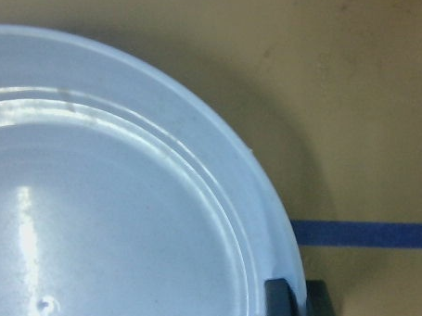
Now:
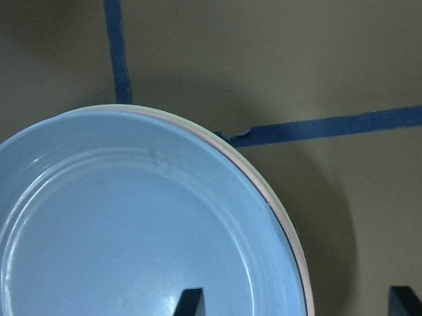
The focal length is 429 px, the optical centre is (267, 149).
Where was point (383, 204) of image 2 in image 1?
out of view
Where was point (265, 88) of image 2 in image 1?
out of view
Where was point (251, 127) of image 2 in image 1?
out of view
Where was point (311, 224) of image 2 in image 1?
out of view
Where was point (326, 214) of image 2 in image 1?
out of view
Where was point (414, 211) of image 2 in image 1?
out of view
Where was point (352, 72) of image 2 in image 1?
out of view
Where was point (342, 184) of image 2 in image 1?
out of view
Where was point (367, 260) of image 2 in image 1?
out of view
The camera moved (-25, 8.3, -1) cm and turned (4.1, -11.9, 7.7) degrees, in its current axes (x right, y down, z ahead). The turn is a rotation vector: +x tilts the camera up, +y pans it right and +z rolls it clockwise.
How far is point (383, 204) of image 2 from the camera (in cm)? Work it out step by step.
Match in image 1: out of view, so can't triangulate
Depth ~ 21.9 cm
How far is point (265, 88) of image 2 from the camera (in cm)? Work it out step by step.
Match in image 1: out of view, so can't triangulate
Depth ~ 22.8 cm
